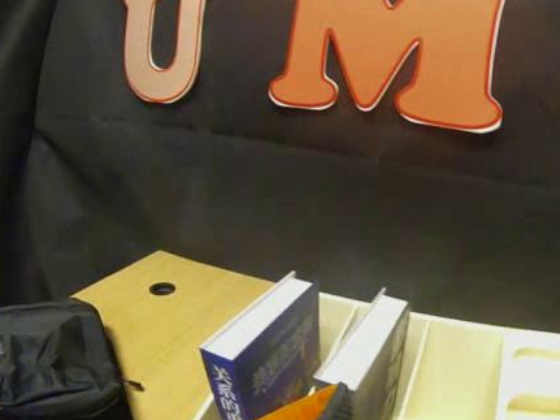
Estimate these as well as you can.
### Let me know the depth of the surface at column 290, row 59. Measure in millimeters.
It's roughly 651 mm from the lens.

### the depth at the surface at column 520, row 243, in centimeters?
Estimated at 58 cm.

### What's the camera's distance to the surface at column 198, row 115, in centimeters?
It's roughly 80 cm from the lens.

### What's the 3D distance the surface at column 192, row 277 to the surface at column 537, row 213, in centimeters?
Estimated: 71 cm.

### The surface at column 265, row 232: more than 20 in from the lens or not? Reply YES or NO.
YES

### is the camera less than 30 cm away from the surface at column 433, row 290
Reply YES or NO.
NO

